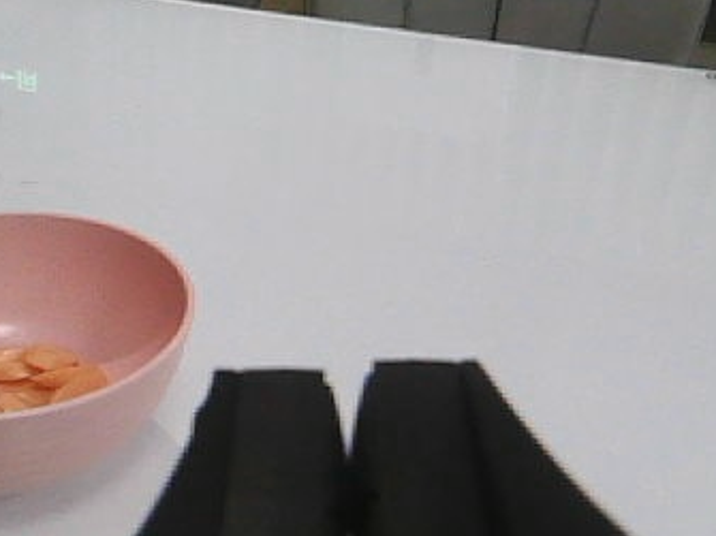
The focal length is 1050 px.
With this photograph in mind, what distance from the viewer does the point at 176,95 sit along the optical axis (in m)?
0.715

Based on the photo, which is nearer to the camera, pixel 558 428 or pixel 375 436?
pixel 375 436

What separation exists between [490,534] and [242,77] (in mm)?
691

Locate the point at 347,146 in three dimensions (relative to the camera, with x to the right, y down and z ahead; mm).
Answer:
(-7, -78, 668)

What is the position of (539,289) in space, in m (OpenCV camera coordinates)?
(0.091, 0.010, 0.536)

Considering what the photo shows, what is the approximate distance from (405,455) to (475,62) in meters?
0.767

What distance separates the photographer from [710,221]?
628mm

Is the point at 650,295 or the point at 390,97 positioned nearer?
the point at 650,295

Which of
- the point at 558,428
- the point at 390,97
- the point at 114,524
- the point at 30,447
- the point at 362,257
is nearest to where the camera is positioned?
the point at 30,447

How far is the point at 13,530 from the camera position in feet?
1.172

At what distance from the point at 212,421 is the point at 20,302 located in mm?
346

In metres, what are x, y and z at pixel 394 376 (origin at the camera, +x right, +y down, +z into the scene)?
(0.004, 0.012, 0.115)

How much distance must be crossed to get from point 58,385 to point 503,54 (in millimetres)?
567

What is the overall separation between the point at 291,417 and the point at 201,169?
1.703ft

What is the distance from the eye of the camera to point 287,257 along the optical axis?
53.5cm

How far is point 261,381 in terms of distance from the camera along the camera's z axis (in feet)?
0.379

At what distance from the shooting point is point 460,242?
57.0 cm

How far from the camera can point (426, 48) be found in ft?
2.829

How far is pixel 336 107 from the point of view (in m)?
0.726

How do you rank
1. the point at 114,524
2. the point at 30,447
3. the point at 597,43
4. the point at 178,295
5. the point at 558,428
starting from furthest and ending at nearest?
the point at 597,43
the point at 558,428
the point at 178,295
the point at 114,524
the point at 30,447

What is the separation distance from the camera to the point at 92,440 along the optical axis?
0.344 meters

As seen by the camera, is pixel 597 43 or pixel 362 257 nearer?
pixel 362 257

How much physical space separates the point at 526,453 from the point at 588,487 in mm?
325
